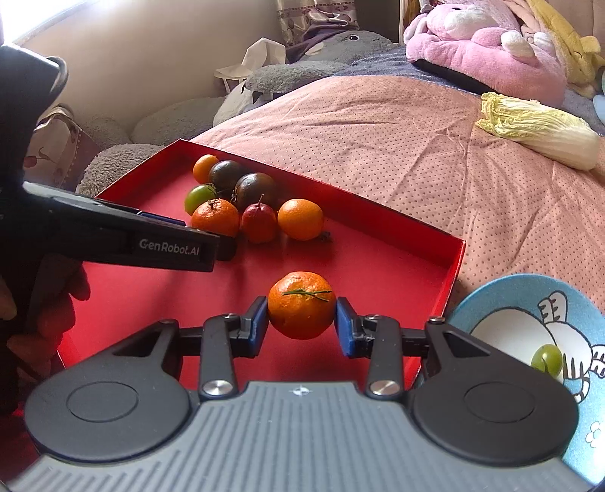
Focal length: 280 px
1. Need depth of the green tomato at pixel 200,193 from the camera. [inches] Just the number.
9.5
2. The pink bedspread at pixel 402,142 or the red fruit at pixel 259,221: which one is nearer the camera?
red fruit
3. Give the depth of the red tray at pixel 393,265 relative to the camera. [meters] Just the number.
0.207
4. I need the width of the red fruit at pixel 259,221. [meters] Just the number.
0.029
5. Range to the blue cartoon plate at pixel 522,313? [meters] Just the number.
0.160
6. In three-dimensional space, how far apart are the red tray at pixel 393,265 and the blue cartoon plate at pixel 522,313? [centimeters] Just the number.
11.3
